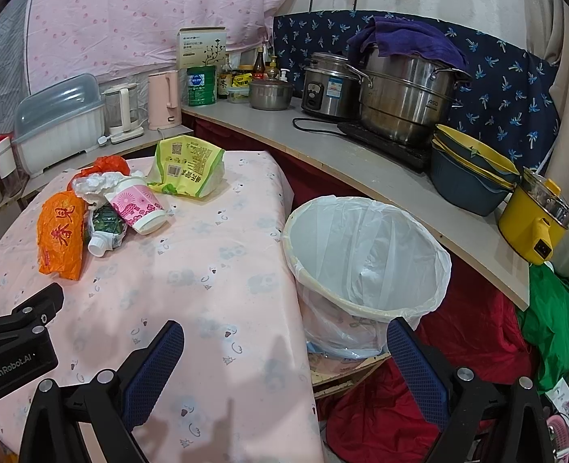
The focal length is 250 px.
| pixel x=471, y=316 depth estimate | 436 mm |
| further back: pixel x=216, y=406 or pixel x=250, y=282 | pixel x=250, y=282 |
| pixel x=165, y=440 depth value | 138 mm |
